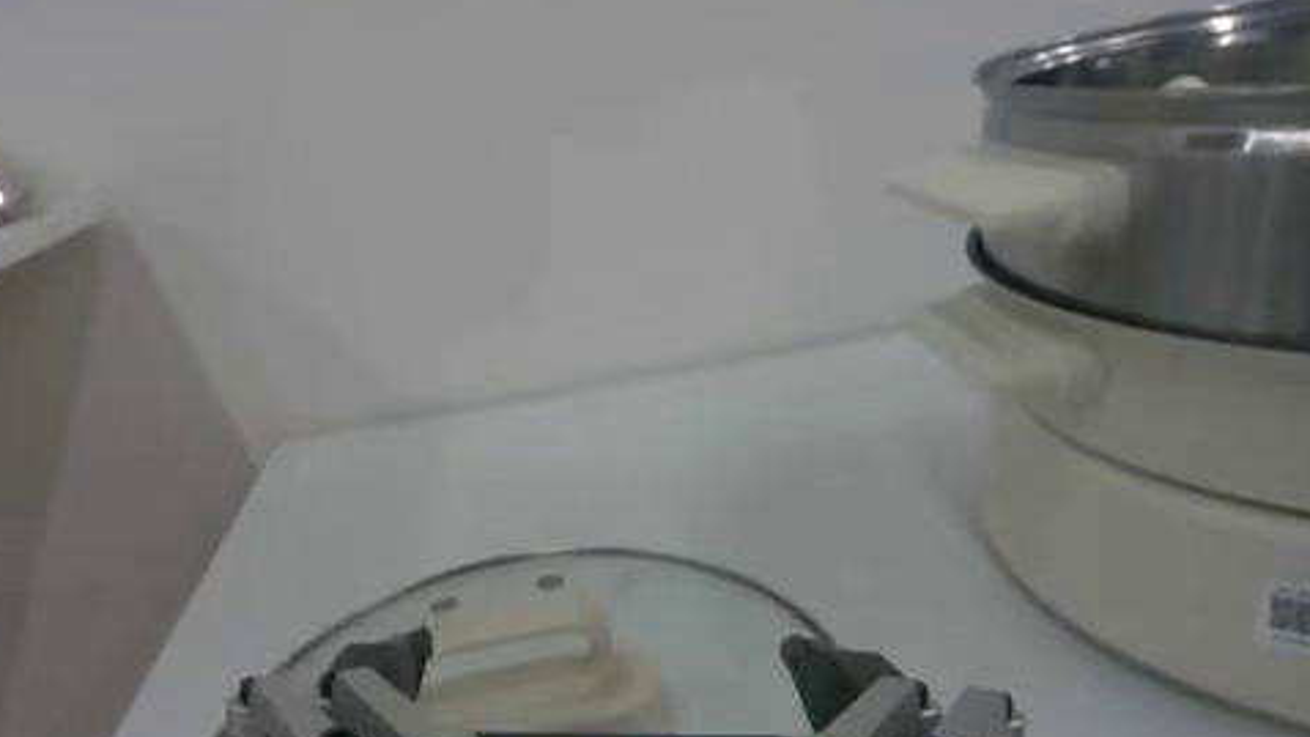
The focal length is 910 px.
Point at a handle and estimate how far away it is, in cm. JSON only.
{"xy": [1040, 198], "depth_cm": 28.8}
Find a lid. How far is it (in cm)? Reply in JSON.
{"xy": [587, 639], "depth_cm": 34.6}
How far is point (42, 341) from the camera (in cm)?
66.4
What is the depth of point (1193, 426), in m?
0.291
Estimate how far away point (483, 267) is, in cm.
65.9
